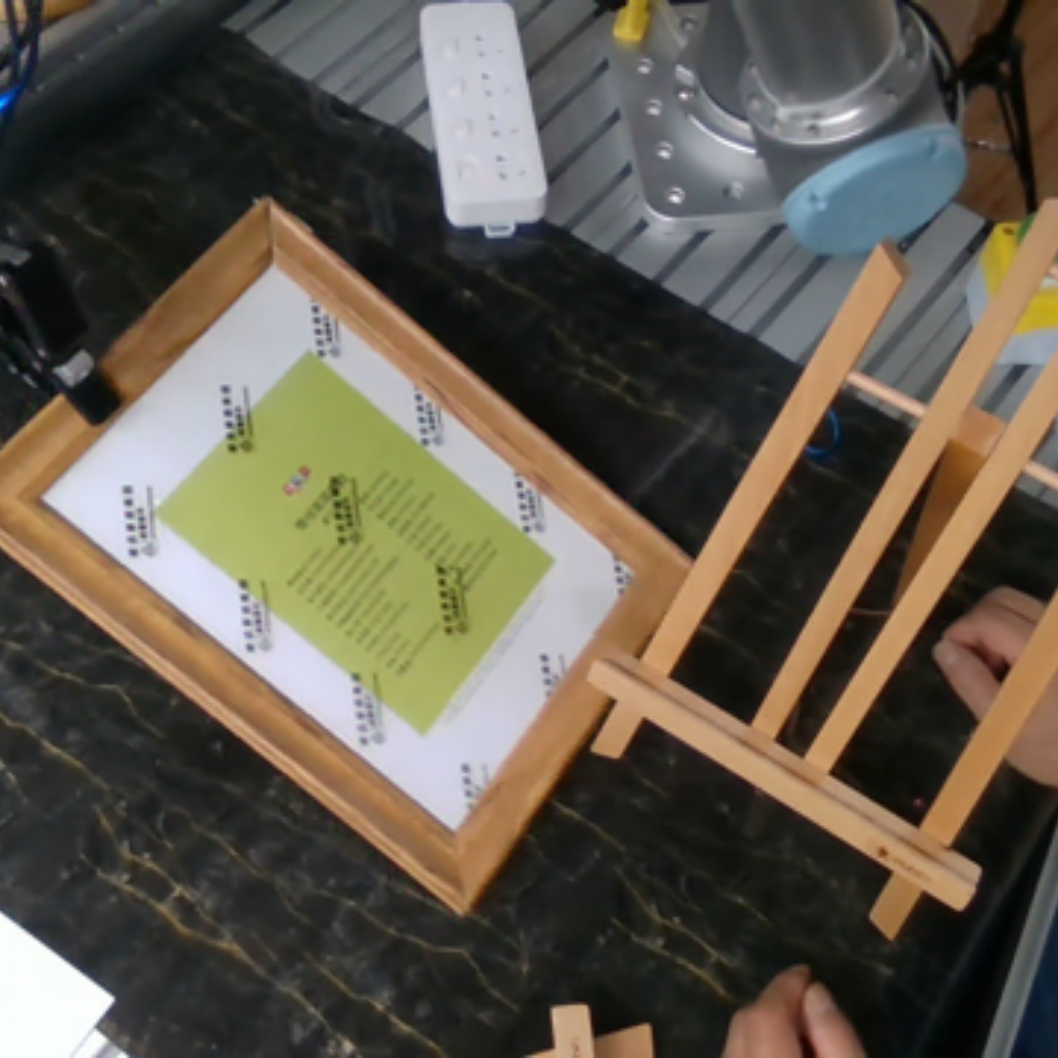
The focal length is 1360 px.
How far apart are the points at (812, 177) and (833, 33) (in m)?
0.114
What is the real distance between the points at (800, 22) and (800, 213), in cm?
14.8
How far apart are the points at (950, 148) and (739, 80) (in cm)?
17.0
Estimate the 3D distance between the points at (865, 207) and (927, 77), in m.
0.085
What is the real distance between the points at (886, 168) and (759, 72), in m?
0.103
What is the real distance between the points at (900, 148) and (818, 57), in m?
0.091
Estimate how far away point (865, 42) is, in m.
0.767
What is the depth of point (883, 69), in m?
0.791
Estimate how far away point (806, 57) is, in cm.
76.8
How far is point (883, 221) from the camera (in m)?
0.887
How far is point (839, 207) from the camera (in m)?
0.857
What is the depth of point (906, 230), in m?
0.905
